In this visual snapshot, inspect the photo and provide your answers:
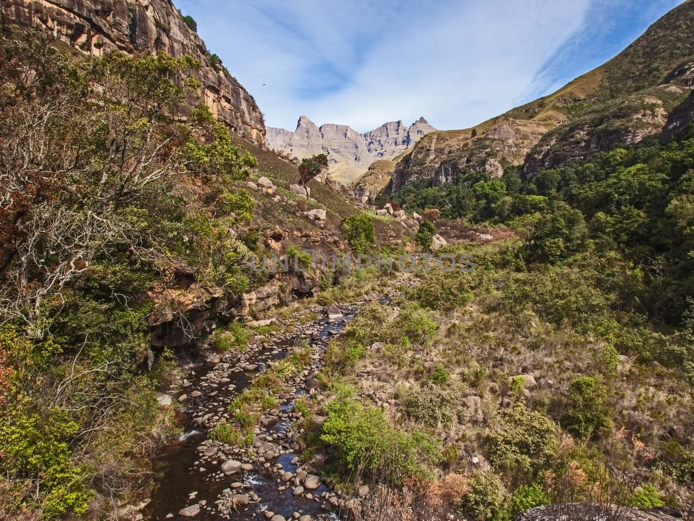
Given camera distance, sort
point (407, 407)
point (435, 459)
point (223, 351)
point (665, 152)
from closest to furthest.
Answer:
1. point (435, 459)
2. point (407, 407)
3. point (223, 351)
4. point (665, 152)

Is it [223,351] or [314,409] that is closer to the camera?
[314,409]

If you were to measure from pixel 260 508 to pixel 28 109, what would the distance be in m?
13.0

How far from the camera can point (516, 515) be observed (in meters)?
7.64

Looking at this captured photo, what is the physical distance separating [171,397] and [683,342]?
21.0 meters

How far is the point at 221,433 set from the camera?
12.0 m

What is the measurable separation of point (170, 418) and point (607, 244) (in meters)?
28.1

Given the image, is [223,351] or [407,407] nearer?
[407,407]

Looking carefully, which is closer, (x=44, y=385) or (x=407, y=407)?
(x=44, y=385)

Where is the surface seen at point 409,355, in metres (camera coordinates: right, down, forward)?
(3.08, 4.61, 16.70)

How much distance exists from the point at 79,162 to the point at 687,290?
86.1 ft

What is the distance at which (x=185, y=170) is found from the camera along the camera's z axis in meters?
13.8

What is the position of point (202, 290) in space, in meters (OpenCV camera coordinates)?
(-6.98, 1.45, 17.11)

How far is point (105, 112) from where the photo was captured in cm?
1274

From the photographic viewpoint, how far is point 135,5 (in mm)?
54638

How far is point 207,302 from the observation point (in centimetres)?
1835

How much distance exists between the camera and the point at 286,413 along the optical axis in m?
13.9

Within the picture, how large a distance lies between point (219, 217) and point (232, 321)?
6.63 m

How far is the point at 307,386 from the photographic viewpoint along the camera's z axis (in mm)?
15861

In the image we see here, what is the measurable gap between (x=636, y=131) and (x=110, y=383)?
96.4 m

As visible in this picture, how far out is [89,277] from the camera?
11.4 metres

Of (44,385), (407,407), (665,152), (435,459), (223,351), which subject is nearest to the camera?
(44,385)

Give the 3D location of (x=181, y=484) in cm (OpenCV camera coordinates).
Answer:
(-464, 630, 991)
